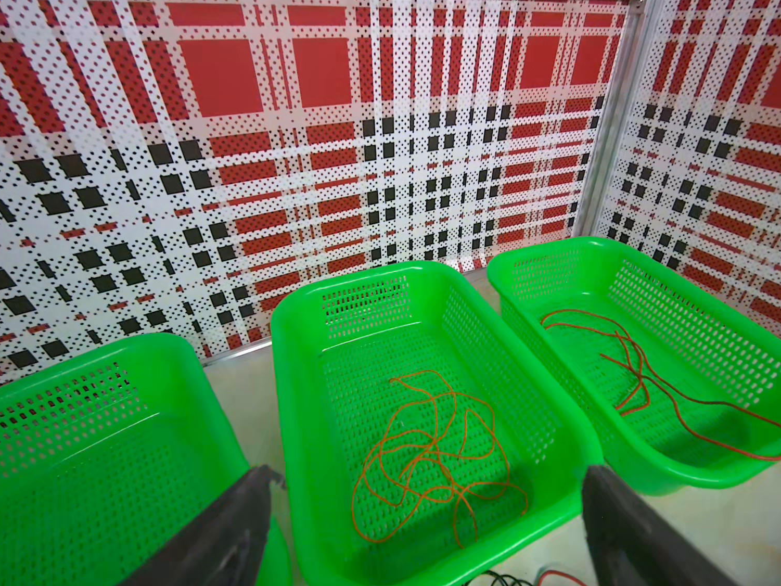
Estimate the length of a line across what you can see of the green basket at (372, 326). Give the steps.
Actual span ≈ 27.7 cm
Opposite edges: (284, 446), (581, 413)
Span in the image = √((581 - 284)² + (446 - 413)²) = 299 px
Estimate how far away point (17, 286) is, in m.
0.399
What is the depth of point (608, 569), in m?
0.080
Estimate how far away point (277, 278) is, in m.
0.563
